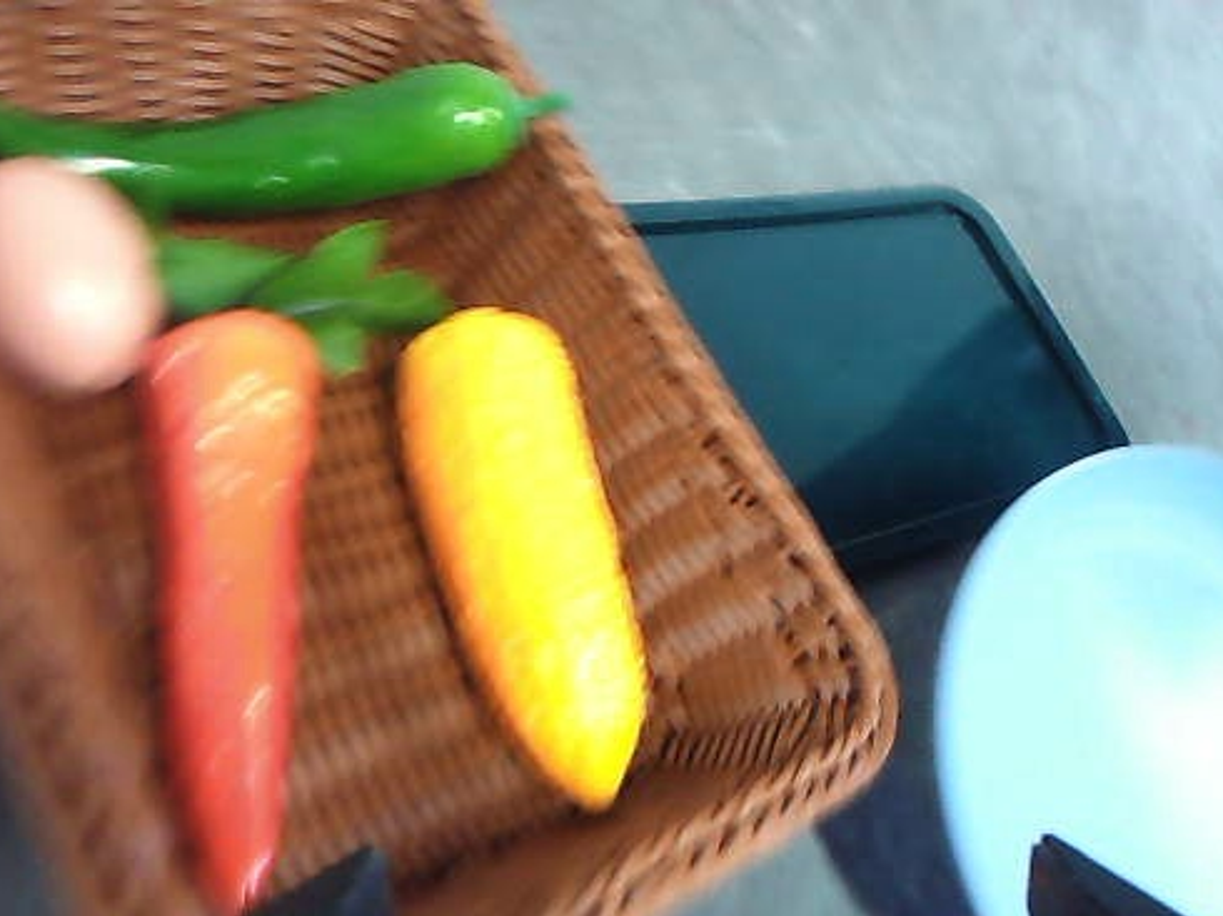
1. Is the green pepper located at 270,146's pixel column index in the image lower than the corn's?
yes
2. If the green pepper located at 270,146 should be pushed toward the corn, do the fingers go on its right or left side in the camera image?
left
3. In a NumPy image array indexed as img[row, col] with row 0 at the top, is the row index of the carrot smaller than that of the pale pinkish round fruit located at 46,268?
no
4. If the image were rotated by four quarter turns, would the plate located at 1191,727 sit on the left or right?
right
